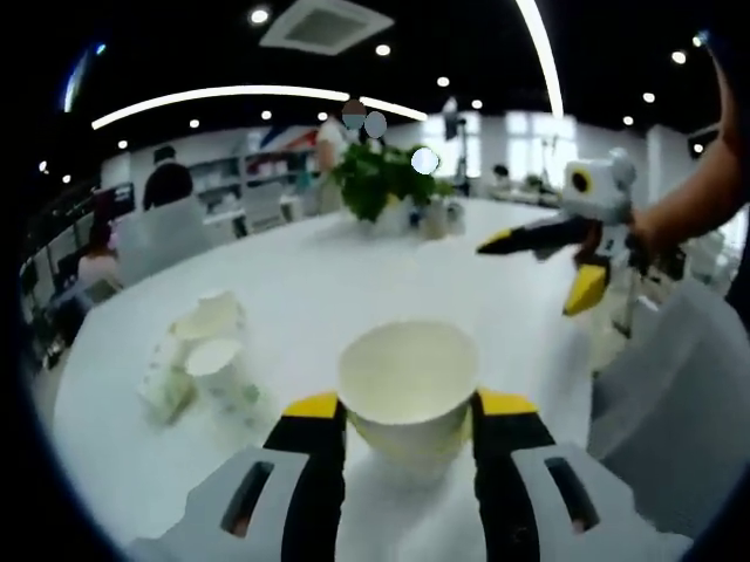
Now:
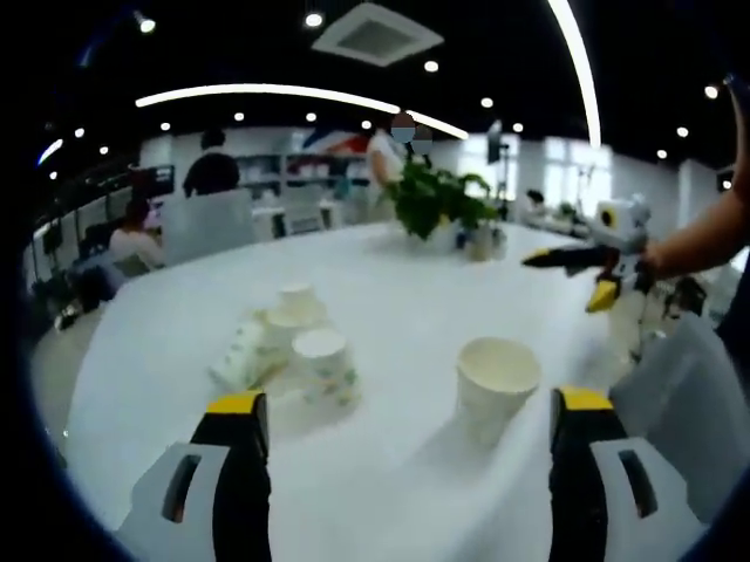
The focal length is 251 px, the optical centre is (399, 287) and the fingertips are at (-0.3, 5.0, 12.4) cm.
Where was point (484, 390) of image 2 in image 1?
[379, 425]
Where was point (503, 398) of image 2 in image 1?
[418, 428]
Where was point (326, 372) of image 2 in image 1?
[218, 391]
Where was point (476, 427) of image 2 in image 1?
[398, 468]
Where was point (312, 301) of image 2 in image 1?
[230, 306]
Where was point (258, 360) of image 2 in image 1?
[175, 378]
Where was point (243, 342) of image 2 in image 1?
[159, 360]
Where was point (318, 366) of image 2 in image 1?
[208, 385]
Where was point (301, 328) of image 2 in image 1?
[202, 340]
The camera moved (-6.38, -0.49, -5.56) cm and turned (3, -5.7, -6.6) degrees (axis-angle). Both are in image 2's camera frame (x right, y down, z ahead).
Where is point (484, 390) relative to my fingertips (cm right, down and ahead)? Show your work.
Same point in image 1: (379, 425)
Lens distortion: too large to triangulate
Estimated depth ≈ 16.2 cm
Right of the camera ≈ 6.1 cm
Down from the camera ≈ 7.4 cm
From the fingertips = (right, down, depth) − fingertips = (6.1, 7.4, 16.2) − (-0.3, 5.0, 12.4) = (6.4, 2.4, 3.8) cm
Between the fingers? no
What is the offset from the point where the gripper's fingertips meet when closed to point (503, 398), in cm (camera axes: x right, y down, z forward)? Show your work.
Same point in image 1: (418, 428)
Lens distortion: too large to triangulate
Estimated depth ≈ 15.7 cm
Right of the camera ≈ 7.5 cm
Down from the camera ≈ 8.0 cm
From the fingertips = (right, down, depth) − fingertips = (7.5, 8.0, 15.7) − (-0.3, 5.0, 12.4) = (7.8, 3.0, 3.3) cm
Between the fingers? no
